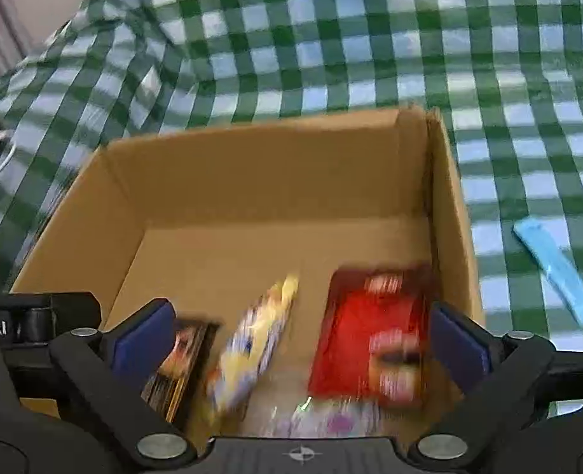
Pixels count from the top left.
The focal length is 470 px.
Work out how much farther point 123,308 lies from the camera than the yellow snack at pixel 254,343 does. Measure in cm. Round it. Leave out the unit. 7
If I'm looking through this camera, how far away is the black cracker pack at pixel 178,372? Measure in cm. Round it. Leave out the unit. 31
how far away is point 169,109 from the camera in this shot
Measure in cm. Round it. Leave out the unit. 60
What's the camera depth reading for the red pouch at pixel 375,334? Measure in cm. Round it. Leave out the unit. 31
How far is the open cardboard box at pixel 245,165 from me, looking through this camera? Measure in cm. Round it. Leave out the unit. 38
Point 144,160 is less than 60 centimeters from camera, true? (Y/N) Y.
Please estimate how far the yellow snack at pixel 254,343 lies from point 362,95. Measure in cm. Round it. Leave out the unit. 36
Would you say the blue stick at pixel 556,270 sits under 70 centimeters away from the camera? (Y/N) Y.
